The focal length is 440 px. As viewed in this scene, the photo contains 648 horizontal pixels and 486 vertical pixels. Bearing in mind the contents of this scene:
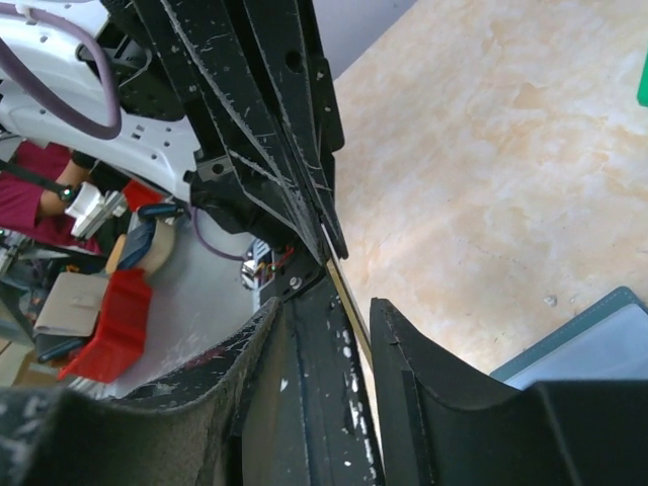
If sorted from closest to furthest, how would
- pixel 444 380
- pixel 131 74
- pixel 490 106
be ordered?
pixel 444 380 < pixel 131 74 < pixel 490 106

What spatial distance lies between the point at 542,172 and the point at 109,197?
1.25 m

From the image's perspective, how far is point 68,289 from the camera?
69.2cm

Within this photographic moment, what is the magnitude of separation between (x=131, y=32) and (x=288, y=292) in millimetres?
307

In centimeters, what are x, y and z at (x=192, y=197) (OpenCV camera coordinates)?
(-13.6, -4.7, 46.1)

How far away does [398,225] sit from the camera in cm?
43.7

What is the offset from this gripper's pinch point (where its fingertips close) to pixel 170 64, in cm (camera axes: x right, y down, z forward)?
(-6.8, -9.8, 4.1)

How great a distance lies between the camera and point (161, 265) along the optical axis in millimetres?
821

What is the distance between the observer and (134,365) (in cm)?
71.0

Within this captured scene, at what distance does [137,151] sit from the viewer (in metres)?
0.44

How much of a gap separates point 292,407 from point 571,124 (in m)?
0.35

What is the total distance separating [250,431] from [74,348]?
27.45 inches

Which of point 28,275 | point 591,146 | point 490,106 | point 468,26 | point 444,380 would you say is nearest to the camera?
point 444,380

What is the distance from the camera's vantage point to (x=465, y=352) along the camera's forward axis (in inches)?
12.63

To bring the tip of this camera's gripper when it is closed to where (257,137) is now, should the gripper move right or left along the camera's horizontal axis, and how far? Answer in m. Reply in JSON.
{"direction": "left", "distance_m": 0.028}

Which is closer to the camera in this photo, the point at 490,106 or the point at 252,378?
the point at 252,378

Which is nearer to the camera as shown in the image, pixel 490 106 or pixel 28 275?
pixel 490 106

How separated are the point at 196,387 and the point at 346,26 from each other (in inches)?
28.22

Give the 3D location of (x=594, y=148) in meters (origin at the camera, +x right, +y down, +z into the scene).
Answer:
(0.205, -0.072, 0.321)

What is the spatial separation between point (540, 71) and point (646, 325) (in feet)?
0.87

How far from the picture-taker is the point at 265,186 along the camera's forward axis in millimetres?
218

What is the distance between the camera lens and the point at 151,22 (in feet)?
0.59

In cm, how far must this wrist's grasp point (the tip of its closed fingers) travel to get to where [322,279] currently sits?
33.1

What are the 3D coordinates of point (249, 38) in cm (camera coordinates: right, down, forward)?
(-2.9, -8.1, 17.5)

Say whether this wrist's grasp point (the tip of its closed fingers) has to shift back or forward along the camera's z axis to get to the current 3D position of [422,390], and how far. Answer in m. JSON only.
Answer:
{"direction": "back", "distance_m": 0.078}

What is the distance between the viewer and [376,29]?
69.6 cm

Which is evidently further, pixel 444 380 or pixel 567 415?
pixel 444 380
